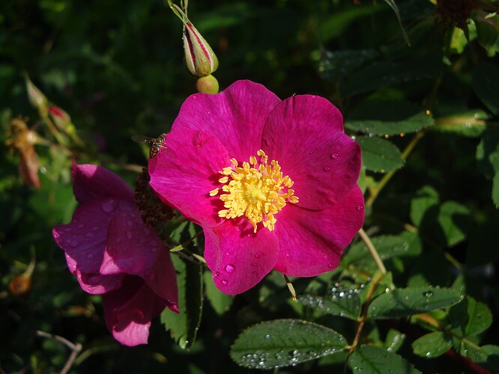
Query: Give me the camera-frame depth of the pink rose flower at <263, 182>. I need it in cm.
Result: 20.3 centimetres
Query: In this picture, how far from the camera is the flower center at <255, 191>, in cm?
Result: 20.2 centimetres
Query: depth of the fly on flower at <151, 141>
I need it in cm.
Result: 18.8 centimetres
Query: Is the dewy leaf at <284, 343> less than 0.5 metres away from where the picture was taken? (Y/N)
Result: Y
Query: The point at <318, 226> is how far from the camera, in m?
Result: 0.197 metres
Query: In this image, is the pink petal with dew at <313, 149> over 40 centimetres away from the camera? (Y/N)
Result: N
